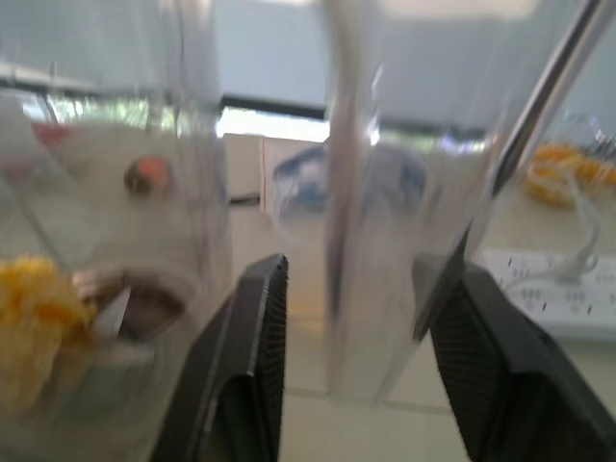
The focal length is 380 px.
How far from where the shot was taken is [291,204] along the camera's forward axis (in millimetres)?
418

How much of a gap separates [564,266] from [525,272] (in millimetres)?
49

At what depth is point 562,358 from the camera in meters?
0.065

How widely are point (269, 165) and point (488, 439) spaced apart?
0.428m

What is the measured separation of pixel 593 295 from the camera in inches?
13.70

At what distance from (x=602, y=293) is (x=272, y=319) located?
1.302 ft

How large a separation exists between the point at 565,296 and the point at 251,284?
14.41 inches

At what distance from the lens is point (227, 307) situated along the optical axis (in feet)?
0.231

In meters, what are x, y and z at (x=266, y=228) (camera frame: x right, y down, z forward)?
(-0.041, -0.004, 0.395)

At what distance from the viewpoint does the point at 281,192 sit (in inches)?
16.74

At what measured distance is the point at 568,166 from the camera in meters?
0.472

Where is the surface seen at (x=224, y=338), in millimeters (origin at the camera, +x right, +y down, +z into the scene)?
(-14, 18, 64)

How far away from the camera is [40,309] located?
15.7 cm

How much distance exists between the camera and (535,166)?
0.455 m
